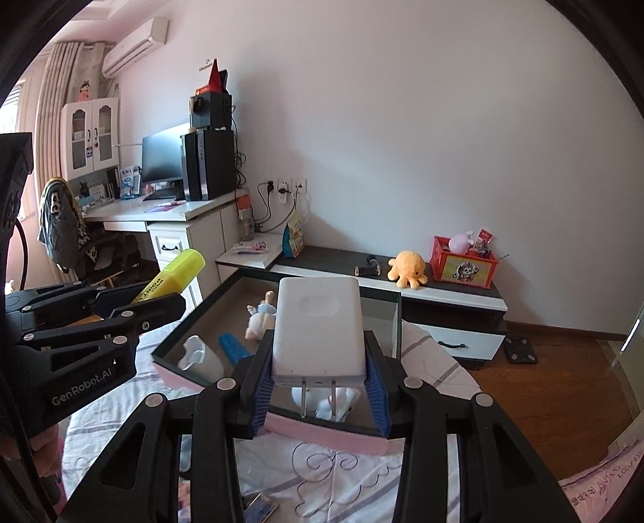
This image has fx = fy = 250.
**Question:** Tell me which of the point at x=476, y=364 and the point at x=380, y=479 is more distant from the lens.
**Answer:** The point at x=476, y=364.

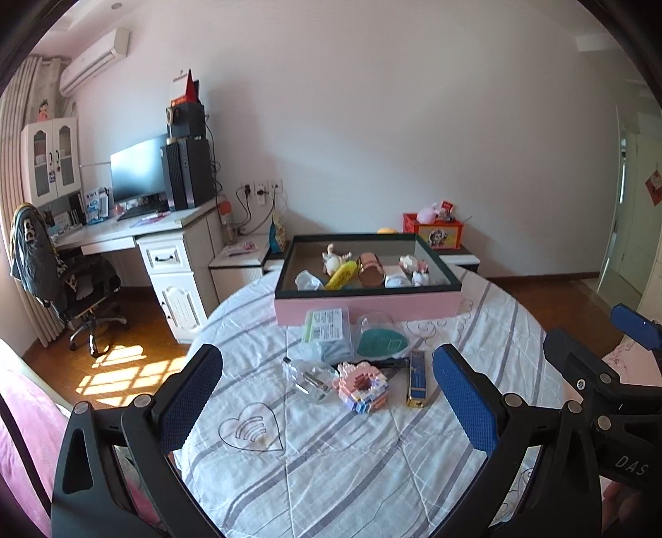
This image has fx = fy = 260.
**Question:** Tell me which of the point at x=226, y=123 and the point at x=473, y=308 is more distant from the lens.
**Answer:** The point at x=226, y=123.

